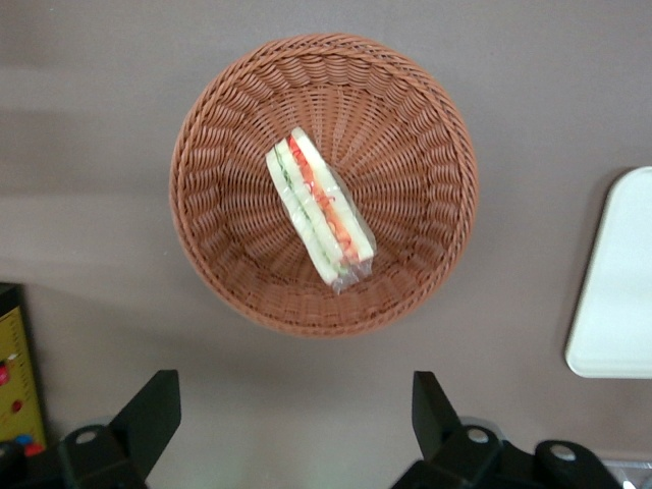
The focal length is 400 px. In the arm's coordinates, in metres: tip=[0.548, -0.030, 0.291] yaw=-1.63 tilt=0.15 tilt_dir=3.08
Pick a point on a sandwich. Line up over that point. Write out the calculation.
Sandwich: at (319, 219)
Going straight down, the gripper lands at: (312, 247)
Gap right in the picture: about 0.005 m
Gap up in the picture: about 0.021 m
Picture right, in the arm's axes = (cos(yaw), sin(yaw)) = (cos(-1.63), sin(-1.63)) = (-0.059, -0.998)
Picture up, in the arm's axes = (-sin(yaw), cos(yaw)) = (0.998, -0.059)
Move = gap right * picture right + gap up * picture up = 0.005 * (-0.059, -0.998) + 0.021 * (0.998, -0.059) = (0.021, -0.006) m
New position = tip + move = (0.548, -0.030) + (0.021, -0.006) = (0.569, -0.036) m
Distance to move = sqrt(0.021^2 + (-0.006)^2) = 0.022 m
Already lined up (within 0.02 m)? 0.022 >= 0.02, so no
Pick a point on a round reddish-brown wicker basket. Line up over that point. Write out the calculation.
Round reddish-brown wicker basket: at (224, 275)
Going straight down, the gripper lands at: (312, 247)
Gap right in the picture: about -0.096 m
Gap up in the picture: about -0.053 m
Picture right, in the arm's axes = (cos(yaw), sin(yaw)) = (cos(-1.63), sin(-1.63)) = (-0.059, -0.998)
Picture up, in the arm's axes = (-sin(yaw), cos(yaw)) = (0.998, -0.059)
Move = gap right * picture right + gap up * picture up = -0.096 * (-0.059, -0.998) + (-0.053) * (0.998, -0.059) = (-0.047, 0.099) m
New position = tip + move = (0.548, -0.030) + (-0.047, 0.099) = (0.501, 0.069) m
Distance to move = sqrt((-0.047)^2 + 0.099^2) = 0.110 m
Already lined up (within 0.02 m)? 0.110 >= 0.02, so no
